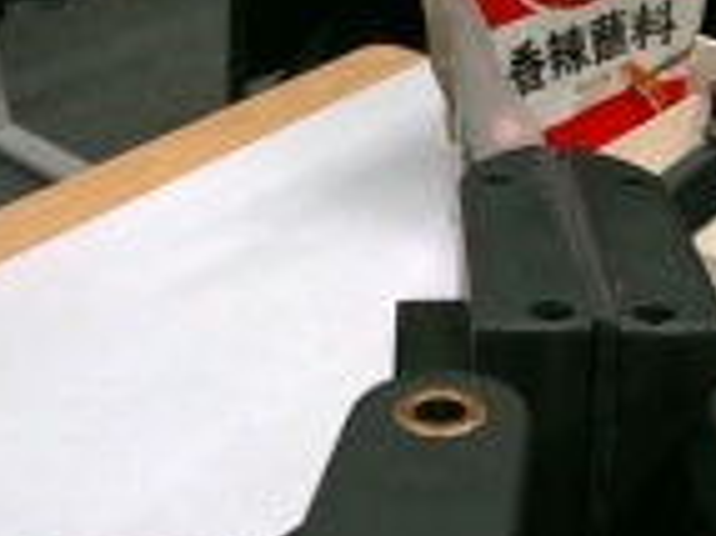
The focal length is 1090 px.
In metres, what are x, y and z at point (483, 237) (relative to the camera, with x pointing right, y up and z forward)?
(0.012, 0.003, 0.100)

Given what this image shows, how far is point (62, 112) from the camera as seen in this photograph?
7.251ft

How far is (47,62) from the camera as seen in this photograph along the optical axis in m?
2.41

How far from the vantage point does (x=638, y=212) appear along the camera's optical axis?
0.10 metres

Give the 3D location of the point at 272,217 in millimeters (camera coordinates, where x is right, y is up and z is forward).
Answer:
(-45, 27, 614)

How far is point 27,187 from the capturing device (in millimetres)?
1989

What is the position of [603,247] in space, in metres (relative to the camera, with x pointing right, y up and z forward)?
(0.022, 0.002, 0.096)

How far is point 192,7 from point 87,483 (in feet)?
7.81

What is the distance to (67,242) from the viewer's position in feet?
1.93

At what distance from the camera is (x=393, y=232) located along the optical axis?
0.60 metres

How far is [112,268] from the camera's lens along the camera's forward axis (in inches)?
22.49

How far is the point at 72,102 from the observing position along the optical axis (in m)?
2.24

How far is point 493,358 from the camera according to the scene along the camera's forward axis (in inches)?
3.34

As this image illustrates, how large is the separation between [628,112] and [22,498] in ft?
1.19

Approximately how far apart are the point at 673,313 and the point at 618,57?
0.51 m
